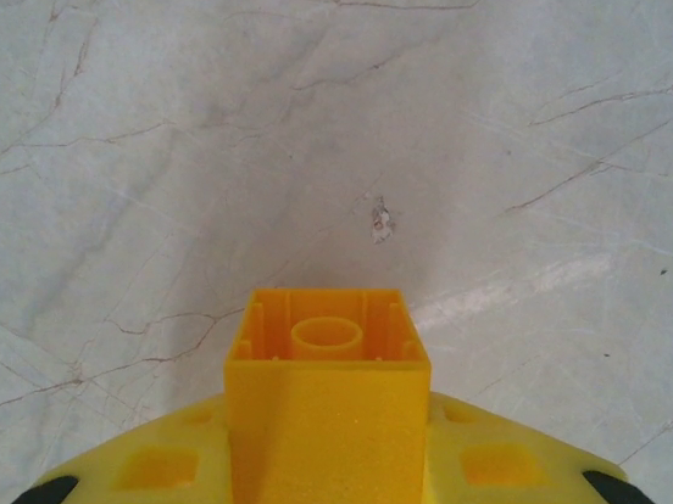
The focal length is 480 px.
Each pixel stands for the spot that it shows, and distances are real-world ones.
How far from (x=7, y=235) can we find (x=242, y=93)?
0.220 feet

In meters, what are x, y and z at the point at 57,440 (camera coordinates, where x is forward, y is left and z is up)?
(0.127, 0.075, -0.051)

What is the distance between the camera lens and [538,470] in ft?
0.216

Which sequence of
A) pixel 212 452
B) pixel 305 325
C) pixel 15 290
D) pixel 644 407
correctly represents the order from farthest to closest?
pixel 644 407
pixel 15 290
pixel 305 325
pixel 212 452

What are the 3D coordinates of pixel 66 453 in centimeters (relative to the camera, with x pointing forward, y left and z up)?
(12.8, 7.3, -5.5)

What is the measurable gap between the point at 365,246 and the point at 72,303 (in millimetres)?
75

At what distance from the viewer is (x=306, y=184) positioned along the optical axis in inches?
4.57

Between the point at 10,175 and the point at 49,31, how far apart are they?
0.035 m

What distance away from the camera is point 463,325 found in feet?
0.419

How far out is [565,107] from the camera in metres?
0.116

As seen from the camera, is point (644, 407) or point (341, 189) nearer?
point (341, 189)

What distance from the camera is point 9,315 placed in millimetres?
118

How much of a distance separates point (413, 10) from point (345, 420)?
9.0 cm

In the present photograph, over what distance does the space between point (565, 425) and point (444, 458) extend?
0.287ft

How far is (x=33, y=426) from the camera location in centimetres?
12.5

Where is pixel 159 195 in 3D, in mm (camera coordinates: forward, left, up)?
(114, 43, 14)

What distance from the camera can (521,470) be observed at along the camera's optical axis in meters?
0.066

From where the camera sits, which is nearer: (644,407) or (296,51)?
(296,51)

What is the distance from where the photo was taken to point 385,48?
0.110m

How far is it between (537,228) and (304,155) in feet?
0.203

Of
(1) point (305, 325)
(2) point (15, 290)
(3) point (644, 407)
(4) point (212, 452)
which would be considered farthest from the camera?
(3) point (644, 407)

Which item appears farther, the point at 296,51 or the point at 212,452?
the point at 296,51

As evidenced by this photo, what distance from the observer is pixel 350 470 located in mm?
64
